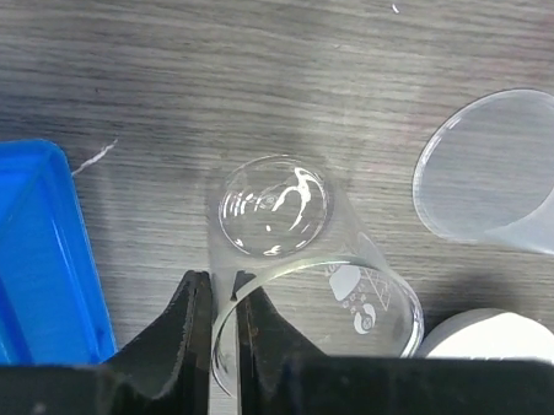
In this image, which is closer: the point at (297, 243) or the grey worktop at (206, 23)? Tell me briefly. The grey worktop at (206, 23) is nearer.
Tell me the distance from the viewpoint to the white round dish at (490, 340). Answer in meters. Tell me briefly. About 0.216 m.
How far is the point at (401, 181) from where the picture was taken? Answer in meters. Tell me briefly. The point at (401, 181) sits about 0.189 m away.
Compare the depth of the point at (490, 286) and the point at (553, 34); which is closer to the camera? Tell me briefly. It looks like the point at (553, 34) is nearer.
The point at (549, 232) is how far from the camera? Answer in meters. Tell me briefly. Approximately 0.213 m.
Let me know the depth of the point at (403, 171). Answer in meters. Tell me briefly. It's about 0.186 m away.
